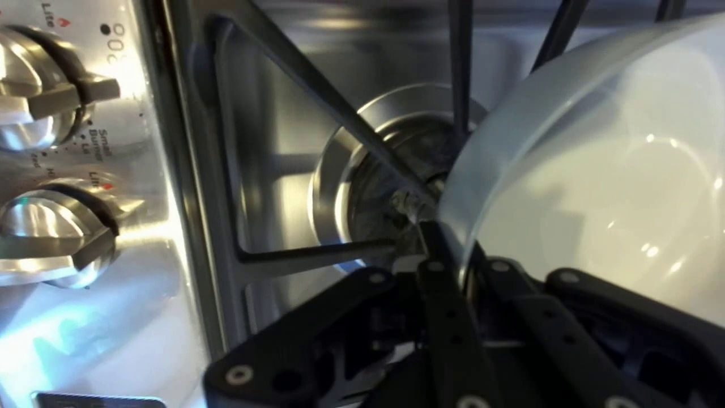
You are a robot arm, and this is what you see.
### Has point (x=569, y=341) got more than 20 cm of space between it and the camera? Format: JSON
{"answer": false}

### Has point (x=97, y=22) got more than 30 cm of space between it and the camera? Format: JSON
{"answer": false}

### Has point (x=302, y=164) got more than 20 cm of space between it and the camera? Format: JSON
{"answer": true}

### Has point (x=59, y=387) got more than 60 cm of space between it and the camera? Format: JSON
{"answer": false}

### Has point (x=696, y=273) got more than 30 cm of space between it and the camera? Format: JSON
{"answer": false}

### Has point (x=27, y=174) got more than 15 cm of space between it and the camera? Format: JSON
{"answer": true}

